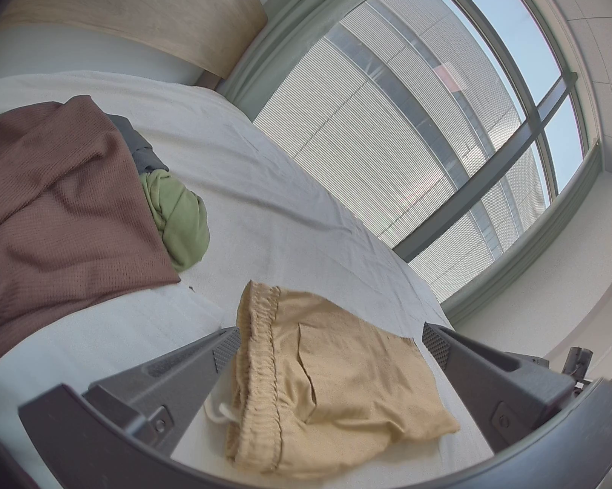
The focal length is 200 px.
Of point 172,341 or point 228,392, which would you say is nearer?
point 172,341

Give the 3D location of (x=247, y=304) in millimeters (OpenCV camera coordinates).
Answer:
(-55, 56, 175)

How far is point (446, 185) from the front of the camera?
112.7 cm

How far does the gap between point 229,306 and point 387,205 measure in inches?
48.89

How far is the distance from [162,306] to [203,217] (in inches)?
4.63

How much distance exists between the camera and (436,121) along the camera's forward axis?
92.3 centimetres

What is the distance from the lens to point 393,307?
0.541 m

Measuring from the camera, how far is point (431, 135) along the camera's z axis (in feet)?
3.177

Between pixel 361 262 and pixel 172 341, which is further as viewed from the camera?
pixel 361 262

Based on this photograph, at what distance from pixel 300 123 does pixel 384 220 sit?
84.3 centimetres

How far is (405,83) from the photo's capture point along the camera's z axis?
829 mm

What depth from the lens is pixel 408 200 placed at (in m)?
1.201

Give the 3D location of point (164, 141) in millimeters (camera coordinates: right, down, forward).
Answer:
(-272, -188, 297)

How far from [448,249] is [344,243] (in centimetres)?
119.2

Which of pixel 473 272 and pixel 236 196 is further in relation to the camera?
pixel 473 272

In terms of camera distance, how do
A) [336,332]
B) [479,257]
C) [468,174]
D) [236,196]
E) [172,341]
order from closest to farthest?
1. [172,341]
2. [336,332]
3. [236,196]
4. [468,174]
5. [479,257]

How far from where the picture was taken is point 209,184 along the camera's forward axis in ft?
1.077

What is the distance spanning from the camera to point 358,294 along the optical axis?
0.445 m

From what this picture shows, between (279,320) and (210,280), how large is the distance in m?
0.096

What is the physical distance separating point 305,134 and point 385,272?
86.0 cm

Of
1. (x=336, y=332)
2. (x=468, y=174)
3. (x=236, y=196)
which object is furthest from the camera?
(x=468, y=174)

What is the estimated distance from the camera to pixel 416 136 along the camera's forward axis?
98.0cm

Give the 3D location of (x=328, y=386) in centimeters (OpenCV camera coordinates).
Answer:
(2.1, 15.4, 18.4)
